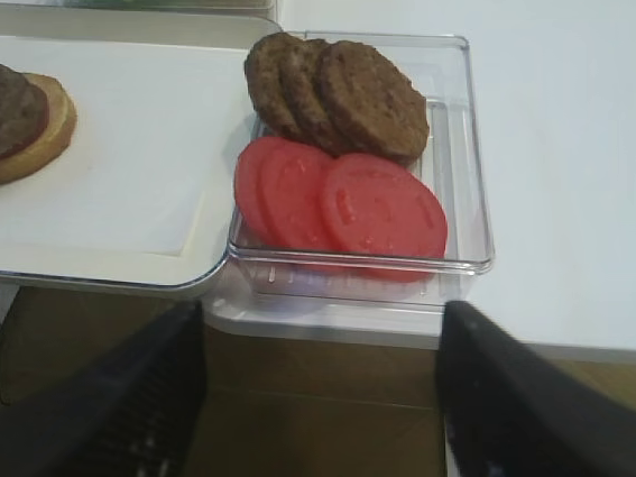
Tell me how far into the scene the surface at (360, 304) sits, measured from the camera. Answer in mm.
Its depth is about 311 mm.

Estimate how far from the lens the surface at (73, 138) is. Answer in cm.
That's 39.1 cm.

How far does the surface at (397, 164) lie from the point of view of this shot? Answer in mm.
About 344 mm.

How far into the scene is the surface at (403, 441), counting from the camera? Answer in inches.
About 42.2 in.

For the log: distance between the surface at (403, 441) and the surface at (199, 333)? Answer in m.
My estimate is 1.043 m.

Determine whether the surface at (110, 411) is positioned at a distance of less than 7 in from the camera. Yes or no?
yes

